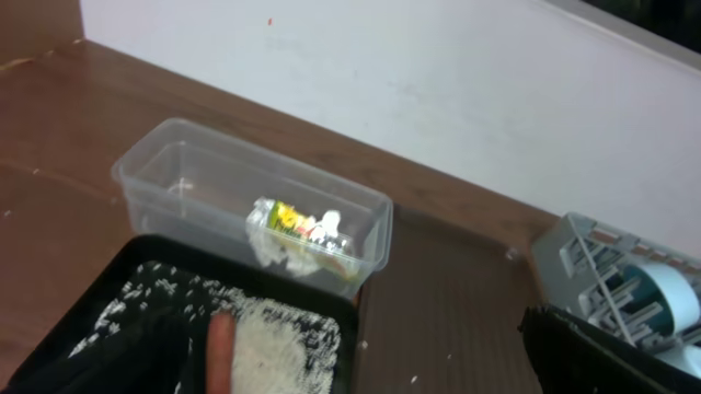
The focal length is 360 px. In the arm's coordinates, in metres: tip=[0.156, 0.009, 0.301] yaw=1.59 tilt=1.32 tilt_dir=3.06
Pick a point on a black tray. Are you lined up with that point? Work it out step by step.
Black tray: pixel (149, 247)
Where the gripper would land if lowered vertically: below the picture
Offset right in the picture ≈ -0.138 m
Offset up in the picture ≈ 0.212 m
Picture right, in the arm's axes = (cos(yaw), sin(yaw)) = (cos(1.59), sin(1.59)) = (-0.019, 1.000)
Picture up, in the arm's axes = (-sin(yaw), cos(yaw)) = (-1.000, -0.019)
Move = offset right × picture right + offset up × picture up = -0.138 × (-0.019, 1.000) + 0.212 × (-1.000, -0.019) = (-0.209, -0.142) m
New position = tip + move = (0.156, 0.009) + (-0.209, -0.142) = (-0.053, -0.133) m
Length of the move = √((-0.209)² + (-0.142)²) = 0.253 m
Lined up (within 0.02 m)? 0.253 ≥ 0.02, so no
